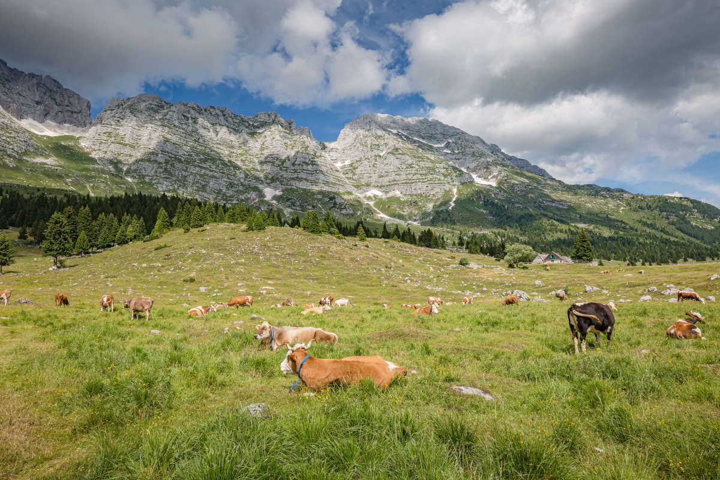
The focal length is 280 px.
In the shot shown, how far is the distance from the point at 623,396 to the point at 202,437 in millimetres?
8281

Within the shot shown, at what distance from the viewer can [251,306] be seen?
2666 cm

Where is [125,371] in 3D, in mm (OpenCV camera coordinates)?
(-6128, 3429, 7348)

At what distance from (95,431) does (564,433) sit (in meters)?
8.11

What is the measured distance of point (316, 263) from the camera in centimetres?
5625

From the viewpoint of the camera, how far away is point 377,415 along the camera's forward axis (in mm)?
4852

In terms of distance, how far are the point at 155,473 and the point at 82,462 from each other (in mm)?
1586

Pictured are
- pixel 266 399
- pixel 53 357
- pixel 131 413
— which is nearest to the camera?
pixel 131 413

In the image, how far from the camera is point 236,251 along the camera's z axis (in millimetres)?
56469

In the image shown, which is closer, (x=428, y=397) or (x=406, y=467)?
(x=406, y=467)

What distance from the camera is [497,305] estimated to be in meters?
24.4

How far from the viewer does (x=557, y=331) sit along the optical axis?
43.8 ft

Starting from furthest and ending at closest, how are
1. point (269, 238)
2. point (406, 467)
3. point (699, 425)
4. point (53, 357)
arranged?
point (269, 238)
point (53, 357)
point (699, 425)
point (406, 467)

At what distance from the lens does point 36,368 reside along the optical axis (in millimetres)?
7785

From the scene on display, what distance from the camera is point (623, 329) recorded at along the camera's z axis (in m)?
13.0

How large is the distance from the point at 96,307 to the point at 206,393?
22.6m

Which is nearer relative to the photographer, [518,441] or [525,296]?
[518,441]

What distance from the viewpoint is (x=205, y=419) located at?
17.9ft

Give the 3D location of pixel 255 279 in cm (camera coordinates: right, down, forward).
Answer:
(-1599, 609, 4291)

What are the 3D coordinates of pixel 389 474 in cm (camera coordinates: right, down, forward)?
(38, 297, 356)

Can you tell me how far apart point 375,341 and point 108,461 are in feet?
31.3

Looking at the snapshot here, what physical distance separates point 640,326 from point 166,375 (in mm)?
19576
